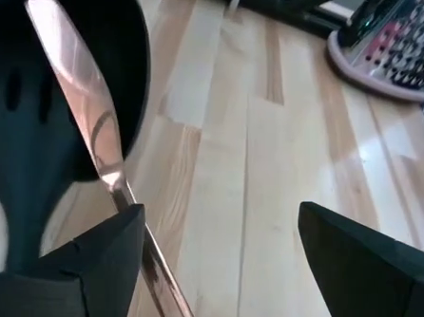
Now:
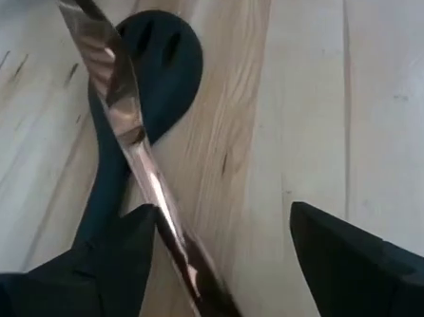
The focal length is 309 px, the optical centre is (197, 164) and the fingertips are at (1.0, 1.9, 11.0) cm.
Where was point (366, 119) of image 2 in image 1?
[254, 243]
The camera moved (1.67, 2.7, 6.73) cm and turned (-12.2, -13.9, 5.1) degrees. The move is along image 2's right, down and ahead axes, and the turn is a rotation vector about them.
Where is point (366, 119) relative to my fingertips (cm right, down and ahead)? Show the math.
Match in image 1: (254, 243)
Lens distortion: small
Without the rotation = (254, 243) rotated by (12.2, 13.9, -5.1) degrees = (338, 170)
Parallax in y = 170 − 119 = 51 px
Pixels from centre = 170 − 164 = 6 px
Depth = (focal length × move down − pixels from centre × move ahead) ÷ parallax = (309 × 2.7 − 6 × 6.73) ÷ 51 = (834.3 − 40.38) ÷ 51 = 793.92 ÷ 51 = 15.6 cm
Right of the camera = (x − centre x) × depth ÷ focal length = (366 − 197) × 15.6 ÷ 309 = 8.5 cm
Down from the camera = (y − centre y) × depth ÷ focal length = (119 − 164) × 15.6 ÷ 309 = -2.3 cm
From the fingertips = (right, down, depth) − fingertips = (8.5, -2.3, 15.6) − (1.0, 1.9, 11.0) = (7.5, -4.2, 4.6) cm
Would the fingertips close on that exact spot? no
